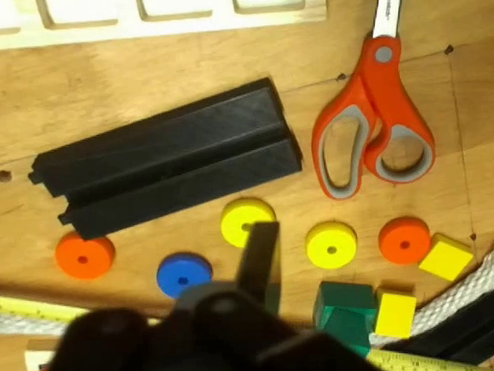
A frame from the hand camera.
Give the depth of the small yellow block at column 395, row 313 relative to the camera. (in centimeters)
46.1
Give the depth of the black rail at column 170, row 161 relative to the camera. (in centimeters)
38.4
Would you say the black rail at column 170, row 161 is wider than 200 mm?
no
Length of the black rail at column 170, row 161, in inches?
5.9
